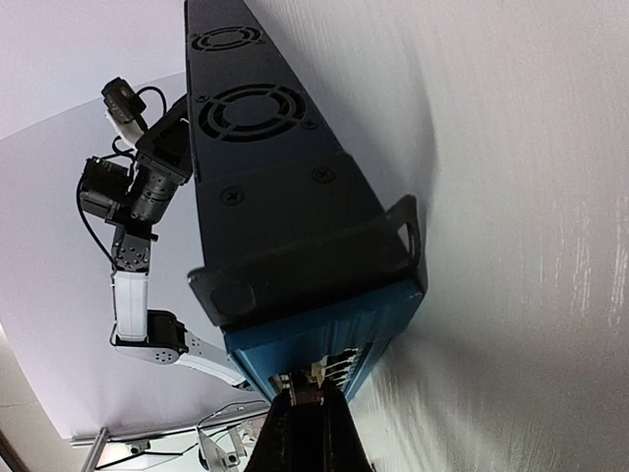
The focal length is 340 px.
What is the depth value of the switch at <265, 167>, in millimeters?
92 mm
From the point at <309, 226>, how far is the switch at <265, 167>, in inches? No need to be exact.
1 in
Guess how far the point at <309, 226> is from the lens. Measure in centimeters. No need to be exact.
8 cm
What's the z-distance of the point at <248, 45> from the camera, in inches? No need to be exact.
6 in
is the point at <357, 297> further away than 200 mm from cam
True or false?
False
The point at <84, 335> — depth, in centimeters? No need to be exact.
84 cm
